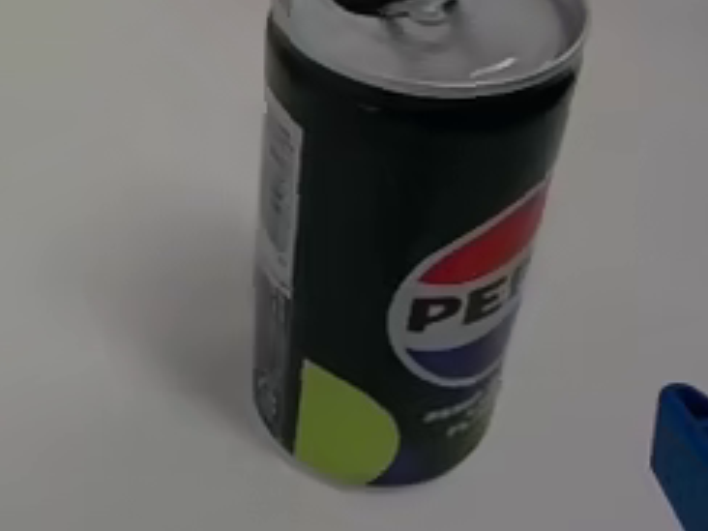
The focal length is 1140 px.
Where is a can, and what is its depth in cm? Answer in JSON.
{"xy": [416, 123], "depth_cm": 17.3}
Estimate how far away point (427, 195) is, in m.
0.181
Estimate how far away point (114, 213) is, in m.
0.294
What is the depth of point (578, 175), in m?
0.305
